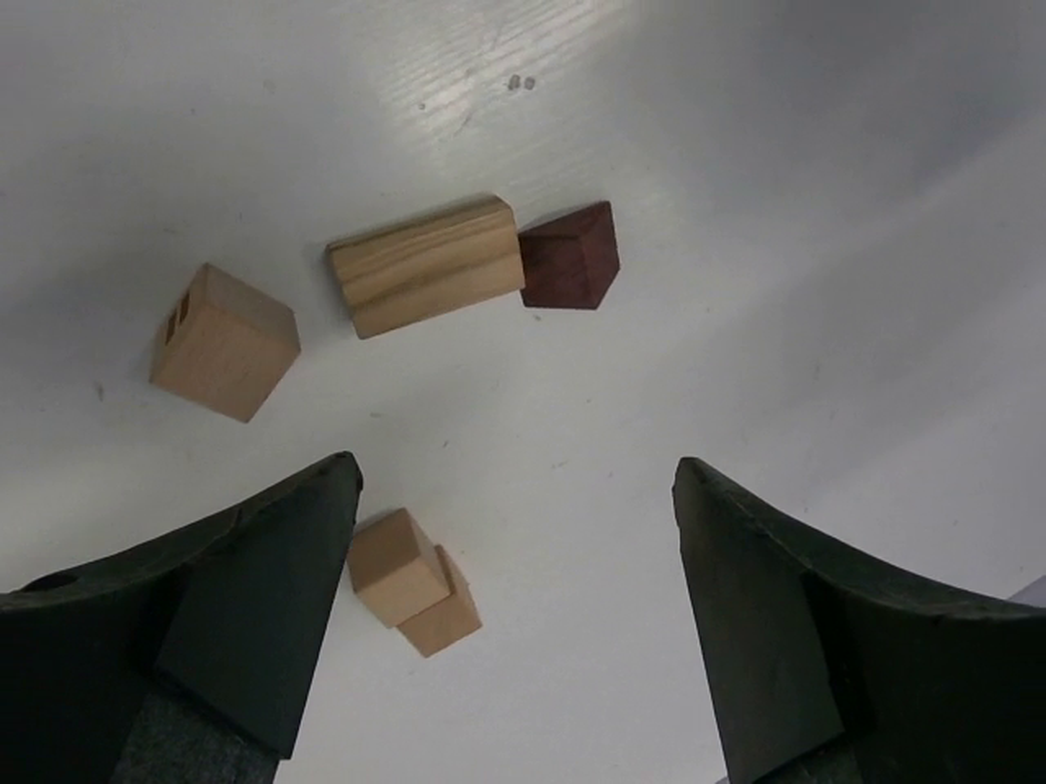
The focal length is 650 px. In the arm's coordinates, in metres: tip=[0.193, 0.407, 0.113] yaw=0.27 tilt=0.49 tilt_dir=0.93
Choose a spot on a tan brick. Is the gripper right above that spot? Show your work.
Tan brick: pixel (425, 265)
Going straight down, the gripper lands at: (425, 314)
Offset right in the image ≈ 0.003 m
Offset up in the image ≈ 0.018 m
Image right, in the arm's axes = (cos(yaw), sin(yaw)) = (cos(0.27), sin(0.27)) = (0.964, 0.267)
Image up, in the arm's axes = (-sin(yaw), cos(yaw)) = (-0.267, 0.964)
Move = offset right × image right + offset up × image up = 0.003 × (0.964, 0.267) + 0.018 × (-0.267, 0.964) = (-0.002, 0.018) m
New position = tip + move = (0.193, 0.407) + (-0.002, 0.018) = (0.191, 0.425) m
Length of the move = √((-0.002)² + 0.018²) = 0.018 m
Lined up (within 0.02 m)? 0.018 < 0.02, so yes
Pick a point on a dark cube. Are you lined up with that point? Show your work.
Dark cube: pixel (571, 257)
Going straight down, the gripper lands at: (425, 314)
Offset right in the image ≈ 0.053 m
Offset up in the image ≈ 0.012 m
Image right, in the arm's axes = (cos(yaw), sin(yaw)) = (cos(0.27), sin(0.27)) = (0.964, 0.267)
Image up, in the arm's axes = (-sin(yaw), cos(yaw)) = (-0.267, 0.964)
Move = offset right × image right + offset up × image up = 0.053 × (0.964, 0.267) + 0.012 × (-0.267, 0.964) = (0.048, 0.026) m
New position = tip + move = (0.193, 0.407) + (0.048, 0.026) = (0.241, 0.433) m
Length of the move = √(0.048² + 0.026²) = 0.055 m
Lined up (within 0.02 m)? 0.055 ≥ 0.02, so no
